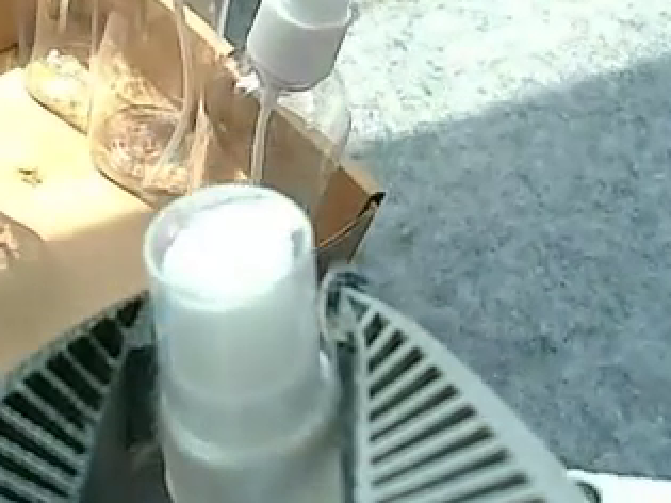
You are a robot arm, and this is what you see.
16 cm — is the spot at pixel x=356, y=109 closer than that to the camera? no
Tell me if the spot at pixel x=309, y=482 is farther away than the spot at pixel x=625, y=52. no
what's the real distance the spot at pixel x=356, y=109 to the spot at pixel x=252, y=493
[cm] Just the number. 26.7
how far between the spot at pixel x=397, y=469 and the spot at pixel x=309, y=482
[cm] Just the number. 2.9
